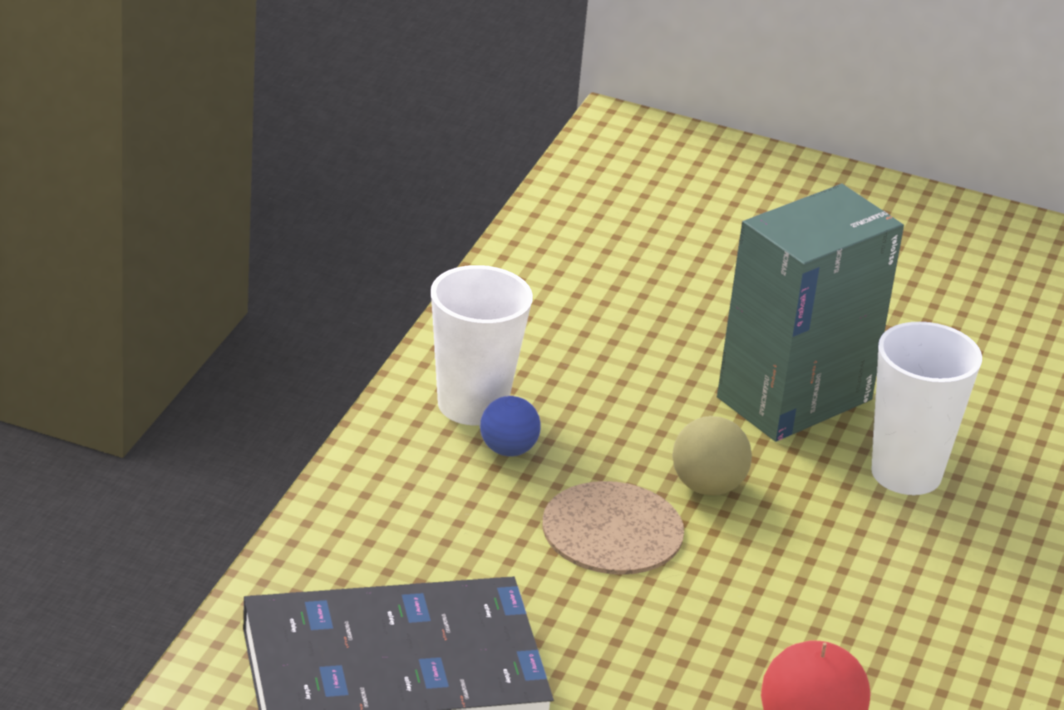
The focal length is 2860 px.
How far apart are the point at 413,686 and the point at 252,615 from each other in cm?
11.9

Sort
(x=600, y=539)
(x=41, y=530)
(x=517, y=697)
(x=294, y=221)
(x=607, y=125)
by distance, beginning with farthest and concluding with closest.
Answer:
(x=294, y=221) > (x=41, y=530) > (x=607, y=125) > (x=600, y=539) > (x=517, y=697)

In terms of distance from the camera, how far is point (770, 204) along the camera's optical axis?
2333 mm

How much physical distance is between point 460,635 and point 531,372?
338 millimetres

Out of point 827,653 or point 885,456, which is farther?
point 885,456

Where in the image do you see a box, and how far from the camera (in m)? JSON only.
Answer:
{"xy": [808, 310], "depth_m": 2.007}

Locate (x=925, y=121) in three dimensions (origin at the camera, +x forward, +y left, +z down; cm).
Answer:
(235.9, -32.4, -19.2)

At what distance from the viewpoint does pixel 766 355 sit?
80.35 inches

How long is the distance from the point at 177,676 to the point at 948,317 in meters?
0.72

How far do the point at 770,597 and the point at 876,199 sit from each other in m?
0.53

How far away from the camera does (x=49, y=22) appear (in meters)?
3.00

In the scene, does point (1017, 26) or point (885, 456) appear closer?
point (885, 456)

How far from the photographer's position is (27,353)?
326.2 centimetres

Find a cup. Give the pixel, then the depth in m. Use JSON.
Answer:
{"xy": [920, 403], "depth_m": 1.971}

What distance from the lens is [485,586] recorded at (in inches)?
73.30

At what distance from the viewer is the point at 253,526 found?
126.63 inches

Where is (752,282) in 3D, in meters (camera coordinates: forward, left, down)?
(2.028, -0.156, -0.052)

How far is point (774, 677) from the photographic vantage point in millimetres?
1781

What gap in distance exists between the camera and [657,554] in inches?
76.50
